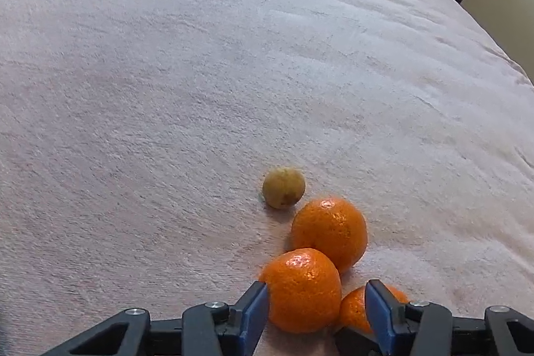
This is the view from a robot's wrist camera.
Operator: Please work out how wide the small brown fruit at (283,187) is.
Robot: About 2.8 cm
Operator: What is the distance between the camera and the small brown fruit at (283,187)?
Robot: About 23.2 cm
